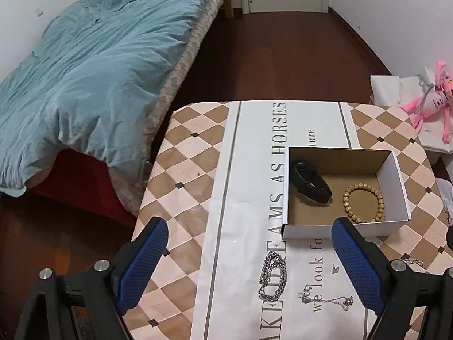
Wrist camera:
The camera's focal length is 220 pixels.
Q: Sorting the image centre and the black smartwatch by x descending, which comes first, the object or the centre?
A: the object
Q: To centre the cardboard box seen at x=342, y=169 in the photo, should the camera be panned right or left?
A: right
